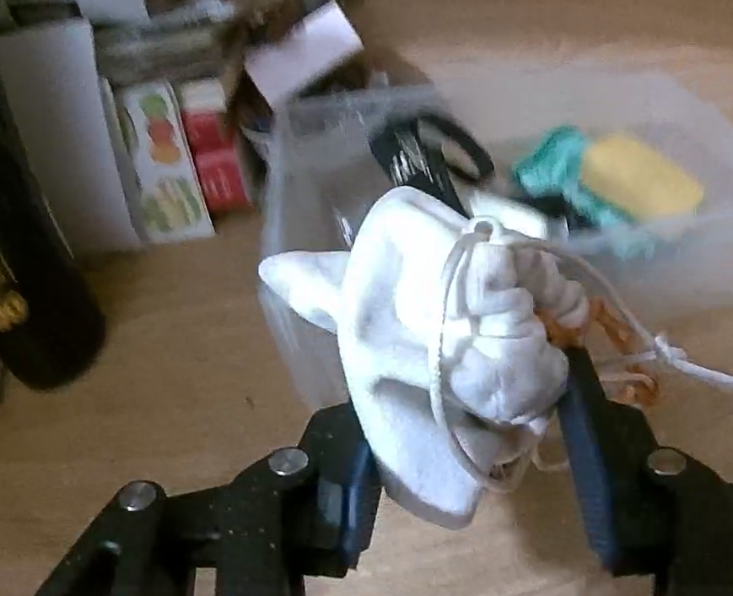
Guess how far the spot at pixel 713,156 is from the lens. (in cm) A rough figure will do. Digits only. 25
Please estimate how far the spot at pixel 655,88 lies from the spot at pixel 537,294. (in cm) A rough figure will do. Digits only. 28
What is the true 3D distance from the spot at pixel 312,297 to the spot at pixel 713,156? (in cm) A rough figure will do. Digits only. 27
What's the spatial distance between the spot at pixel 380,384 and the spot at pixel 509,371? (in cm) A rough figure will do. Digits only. 2
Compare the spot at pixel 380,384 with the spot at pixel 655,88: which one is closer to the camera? spot at pixel 380,384
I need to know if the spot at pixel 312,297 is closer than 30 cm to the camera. Yes
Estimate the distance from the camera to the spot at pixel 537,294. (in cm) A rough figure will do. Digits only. 10
